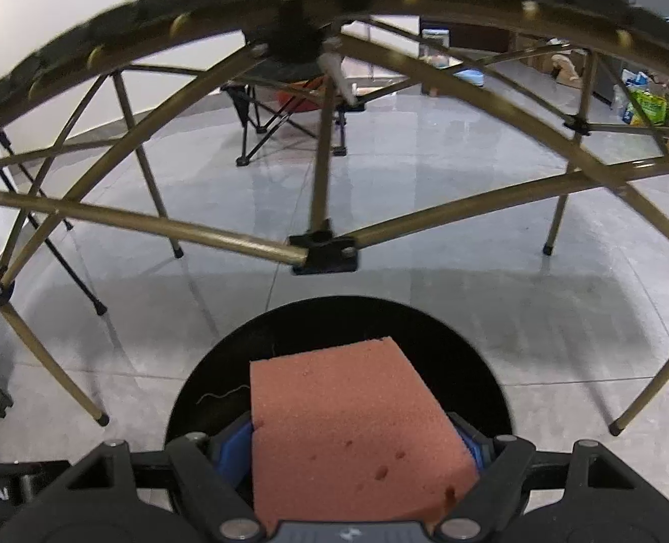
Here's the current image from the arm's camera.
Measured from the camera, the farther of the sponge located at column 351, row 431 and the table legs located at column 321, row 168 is the table legs.
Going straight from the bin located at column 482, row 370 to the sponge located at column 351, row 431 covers 5.8 inches.
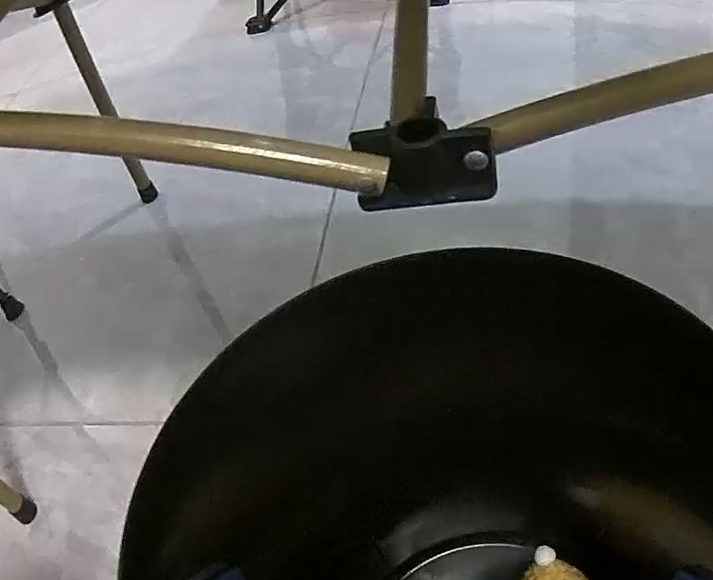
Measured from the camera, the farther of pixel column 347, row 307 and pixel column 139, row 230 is pixel column 139, row 230.
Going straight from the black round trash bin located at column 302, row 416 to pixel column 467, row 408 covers 3.1 inches.
